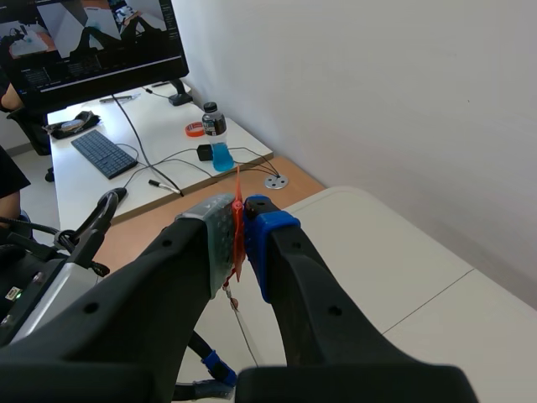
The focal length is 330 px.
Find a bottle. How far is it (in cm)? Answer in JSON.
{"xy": [215, 128], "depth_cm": 99.0}
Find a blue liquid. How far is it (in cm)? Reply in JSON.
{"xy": [222, 161], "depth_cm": 108.6}
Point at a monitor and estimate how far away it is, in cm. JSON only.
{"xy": [70, 52], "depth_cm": 113.7}
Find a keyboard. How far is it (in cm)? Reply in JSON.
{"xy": [106, 157], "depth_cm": 121.3}
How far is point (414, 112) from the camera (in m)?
0.608
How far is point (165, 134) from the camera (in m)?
1.326
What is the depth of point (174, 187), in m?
1.041
